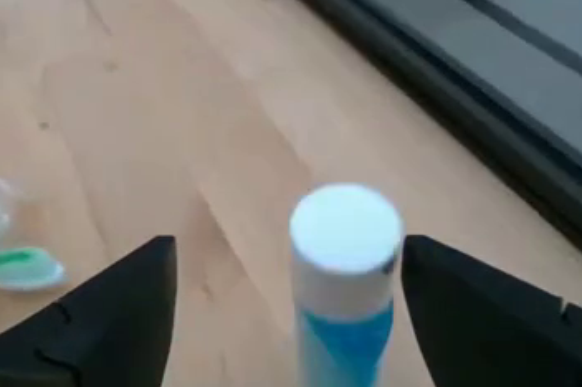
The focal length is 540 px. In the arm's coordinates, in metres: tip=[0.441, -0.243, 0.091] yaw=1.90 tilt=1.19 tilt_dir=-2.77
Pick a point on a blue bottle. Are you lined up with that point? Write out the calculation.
Blue bottle: at (344, 310)
Where the gripper would land, going straight down: (290, 272)
Gap right in the image ~ 0.010 m
Gap up in the image ~ -0.007 m
Image right, in the arm's axes = (cos(yaw), sin(yaw)) = (cos(1.90), sin(1.90)) = (-0.323, 0.946)
Image up, in the arm's axes = (-sin(yaw), cos(yaw)) = (-0.946, -0.323)
Move = gap right * image right + gap up * image up = 0.010 * (-0.323, 0.946) + (-0.007) * (-0.946, -0.323) = (0.003, 0.012) m
New position = tip + move = (0.441, -0.243) + (0.003, 0.012) = (0.444, -0.231) m
Length of the move = sqrt(0.003**2 + 0.012**2) = 0.012 m
Lined up (within 0.02 m)? 0.012 < 0.02, so yes
